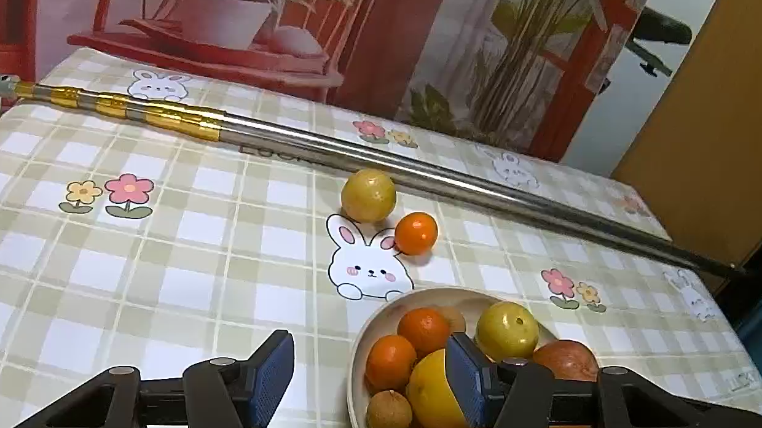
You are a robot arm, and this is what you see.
Prompt: Suppose a person claims the yellow fruit seen at (367, 193) is closer to the lens than the orange seen at (391, 359). Is that person wrong or right?
Response: wrong

Prompt: Does reaching the yellow fruit seen at (367, 193) with the camera take a longer move than reaching the orange seen at (391, 359)?
Response: yes

